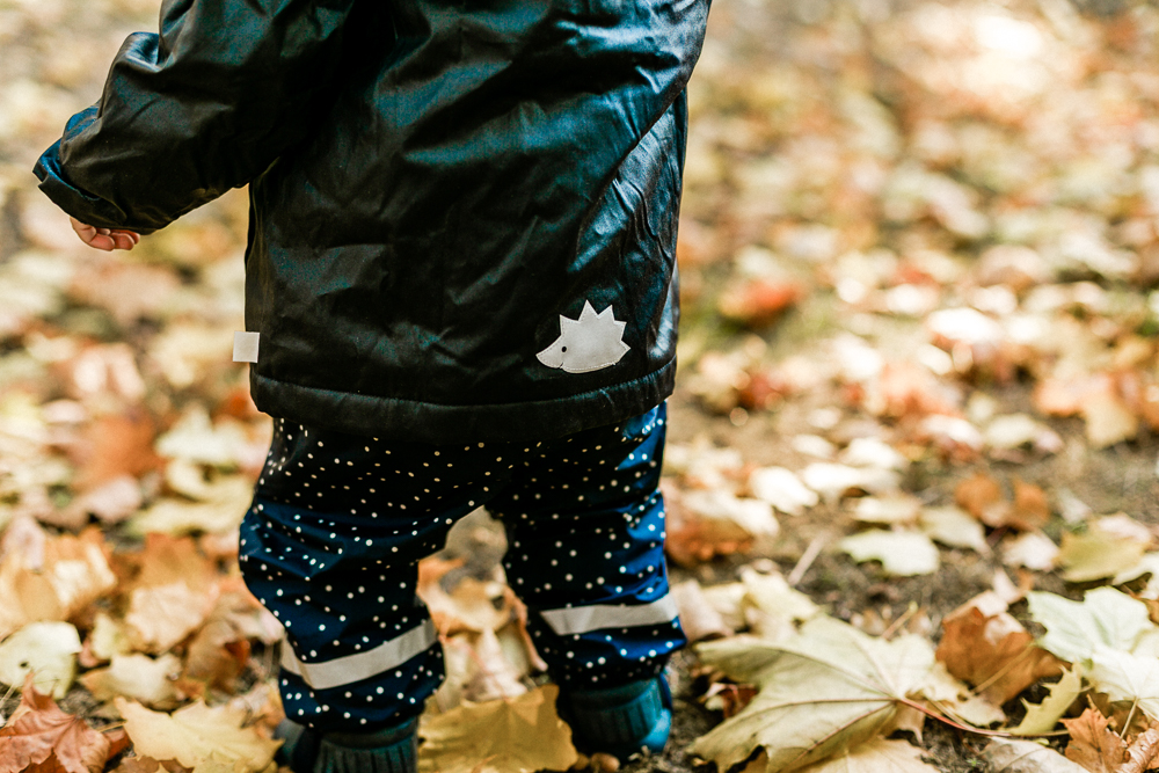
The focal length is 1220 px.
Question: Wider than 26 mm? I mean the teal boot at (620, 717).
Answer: Yes.

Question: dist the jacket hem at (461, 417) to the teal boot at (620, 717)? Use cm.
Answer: Looks like 29.8 cm.

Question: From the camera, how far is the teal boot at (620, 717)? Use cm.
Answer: Roughly 93.2 cm.

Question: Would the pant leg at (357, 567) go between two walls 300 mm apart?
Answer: Yes.

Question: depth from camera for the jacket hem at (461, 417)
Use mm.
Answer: Estimated at 780 mm.

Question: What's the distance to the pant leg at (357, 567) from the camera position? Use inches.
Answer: It's roughly 33.2 in from the lens.

